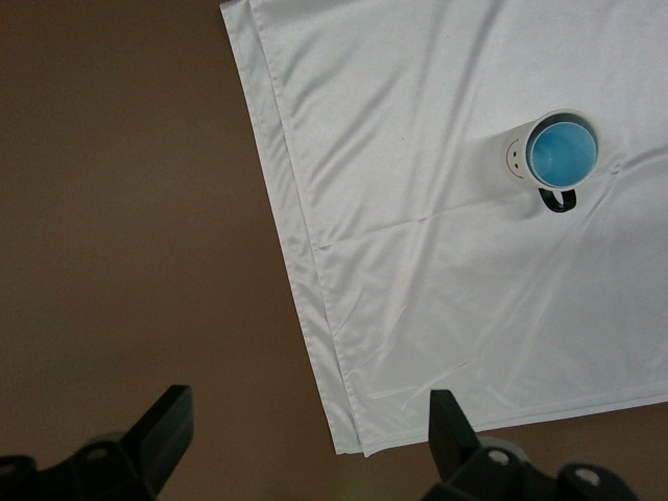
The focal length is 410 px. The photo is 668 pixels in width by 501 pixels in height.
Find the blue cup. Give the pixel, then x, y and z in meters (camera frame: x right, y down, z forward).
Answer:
[562,150], at (0.267, -0.124, 0.477)

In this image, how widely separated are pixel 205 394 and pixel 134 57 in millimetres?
503

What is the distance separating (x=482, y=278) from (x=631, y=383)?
0.288 metres

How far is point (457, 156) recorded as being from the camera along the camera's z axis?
0.561 metres

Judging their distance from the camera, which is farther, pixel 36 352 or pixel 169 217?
pixel 36 352

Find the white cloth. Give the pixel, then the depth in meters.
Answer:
[418,157], 0.563 meters

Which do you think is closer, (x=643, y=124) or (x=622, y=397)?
(x=643, y=124)

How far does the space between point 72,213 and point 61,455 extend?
40.4 cm

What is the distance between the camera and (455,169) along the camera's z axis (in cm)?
56.5

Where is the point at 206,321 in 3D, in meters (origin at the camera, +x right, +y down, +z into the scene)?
(-0.200, 0.102, 0.616)

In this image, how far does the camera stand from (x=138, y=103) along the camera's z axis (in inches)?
22.09

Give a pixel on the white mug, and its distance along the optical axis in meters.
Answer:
(514, 157), 0.509 meters

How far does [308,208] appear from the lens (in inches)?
22.84

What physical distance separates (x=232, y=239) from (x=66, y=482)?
50.8 cm

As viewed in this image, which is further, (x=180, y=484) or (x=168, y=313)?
(x=180, y=484)

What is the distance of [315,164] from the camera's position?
1.867 ft

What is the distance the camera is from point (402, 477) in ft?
2.148

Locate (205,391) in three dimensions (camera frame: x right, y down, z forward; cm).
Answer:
(-20.9, 21.6, 63.7)

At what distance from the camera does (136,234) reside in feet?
1.950

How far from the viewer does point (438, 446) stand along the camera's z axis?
13.7 cm
